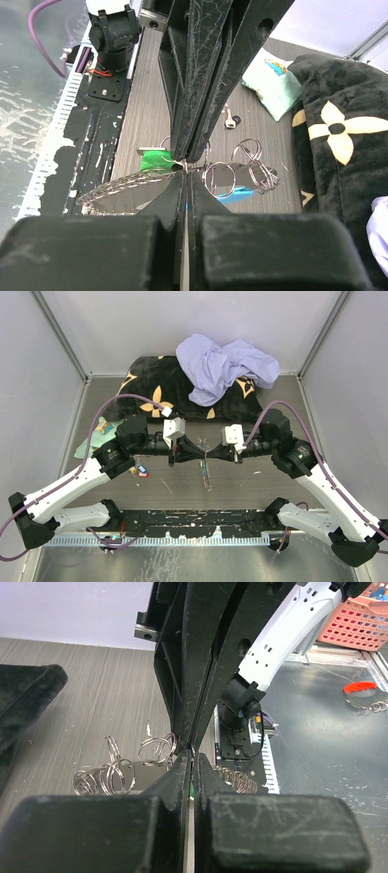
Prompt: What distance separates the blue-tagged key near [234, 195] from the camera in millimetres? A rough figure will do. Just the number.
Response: 165

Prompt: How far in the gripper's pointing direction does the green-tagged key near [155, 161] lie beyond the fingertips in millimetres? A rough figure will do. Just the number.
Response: 15

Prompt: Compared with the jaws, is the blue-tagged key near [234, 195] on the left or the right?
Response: right

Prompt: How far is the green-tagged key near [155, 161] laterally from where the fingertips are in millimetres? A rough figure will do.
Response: 22 left

